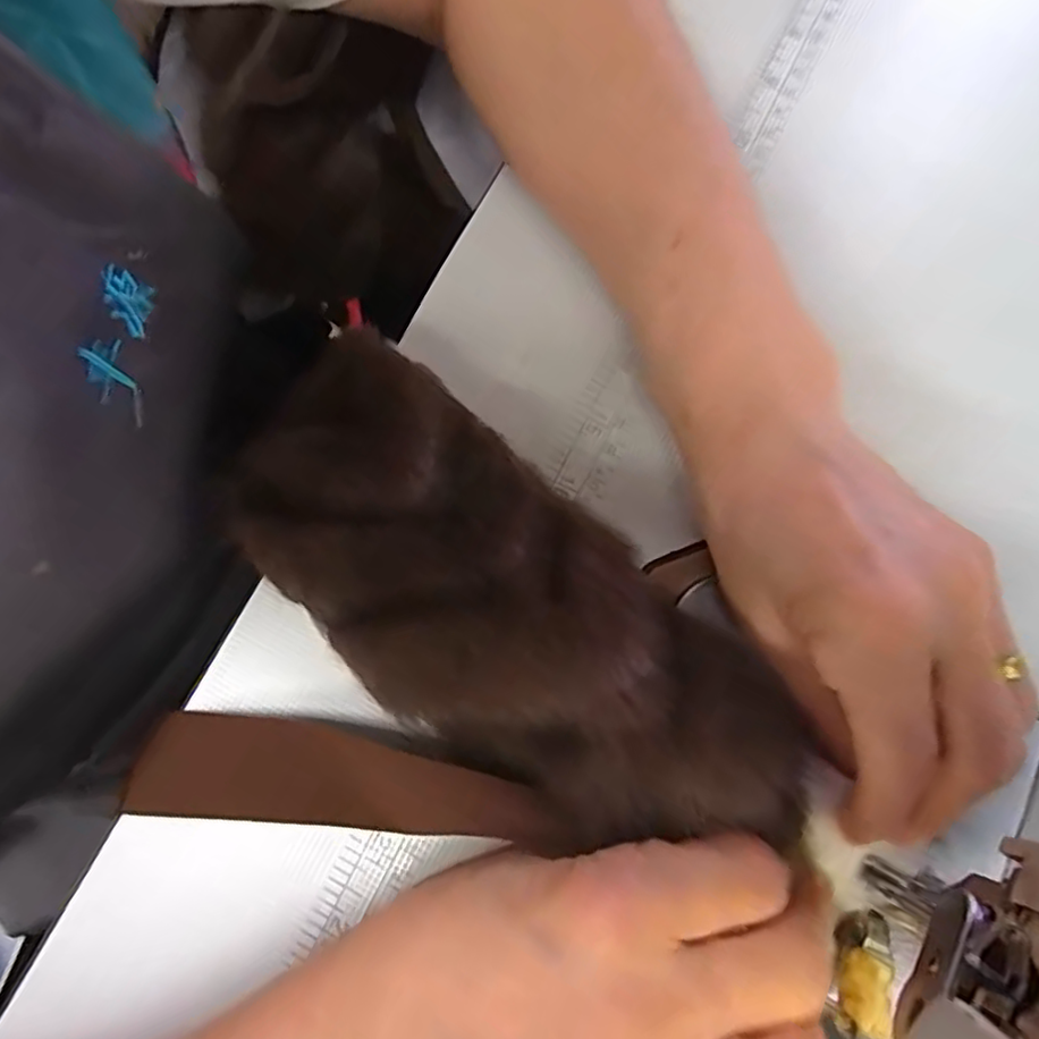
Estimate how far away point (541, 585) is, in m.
0.18
